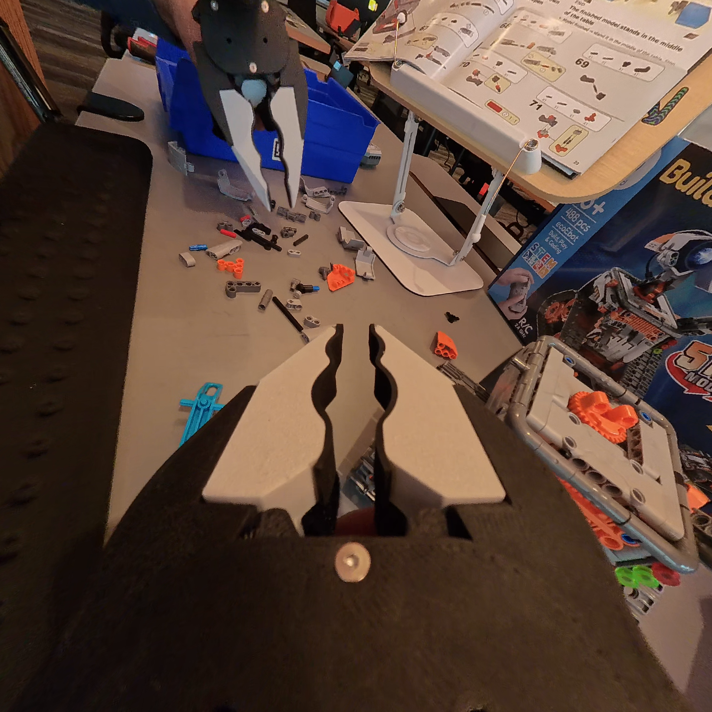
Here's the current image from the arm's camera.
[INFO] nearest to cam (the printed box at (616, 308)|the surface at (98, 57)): The printed box at (616, 308).
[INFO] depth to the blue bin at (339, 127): 17.9 in.
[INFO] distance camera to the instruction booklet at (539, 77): 11.8 in.
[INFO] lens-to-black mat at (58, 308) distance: 7.6 in.
